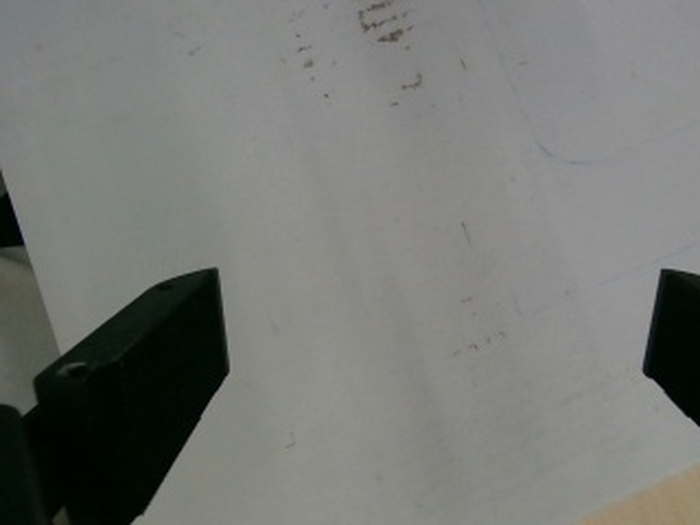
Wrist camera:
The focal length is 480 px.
What's the camera's distance to the spot at x=202, y=117 (mm)?
288 mm
Depth reading at the spot at x=342, y=147 (mm)?
287 mm
The spot at x=202, y=117 from the spot at x=556, y=298, distance (mm)?
238 mm
What's the spatial distance between the spot at x=456, y=267 and the spot at x=679, y=145 (mm)?
169 mm
How far back from the lens is the spot at x=456, y=267 (mm)?
280 mm
